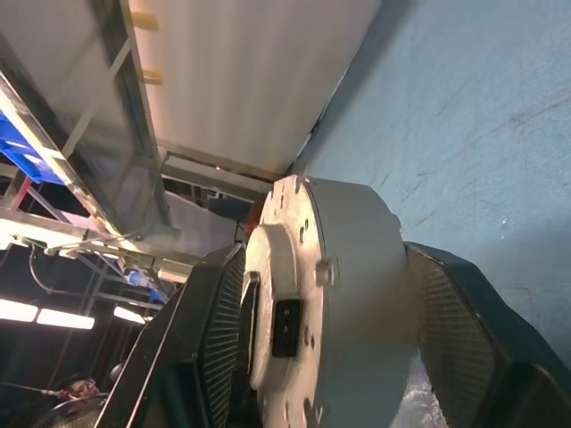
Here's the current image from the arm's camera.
Depth estimate for the point at <23, 47>, please. (Unit: mm) Around 411 mm.
Determine the distance from the point at <472, 88> to the point at <405, 251>. (Unit: mm) Around 183 mm.
What's the front-to-back distance from the point at <472, 88> to the point at <151, 227>, relative to the camera, in mm? Around 830 mm.
how far the point at <206, 357> from the point at <23, 47>
(Unit: mm) Around 506 mm.
Check: the point at <291, 195> nearer than 200 mm to camera? Reply YES or NO. YES.
Find the depth of the point at <206, 357>. (Unit: mm) Around 64 mm.
Give me the depth of the point at <405, 251>. (Unit: mm) Around 97 mm.
What's the length of the vector from the point at <291, 195> to the point at <268, 321>, in mm? Around 42 mm.
